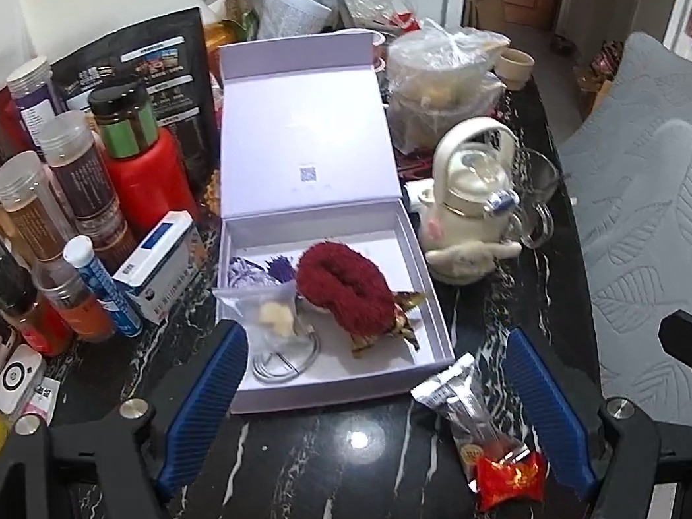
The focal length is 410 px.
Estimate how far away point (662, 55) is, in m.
0.714
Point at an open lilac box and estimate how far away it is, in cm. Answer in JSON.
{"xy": [428, 318], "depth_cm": 41.9}
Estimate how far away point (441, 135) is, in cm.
62.8
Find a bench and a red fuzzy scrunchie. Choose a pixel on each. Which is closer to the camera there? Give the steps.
Bench: at (309, 496), depth ≈ 30.3 cm
Red fuzzy scrunchie: at (344, 292), depth ≈ 35.0 cm
Compare the depths: 30.3 < 35.0
Closer to the camera: bench
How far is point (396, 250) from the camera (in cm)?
51.2
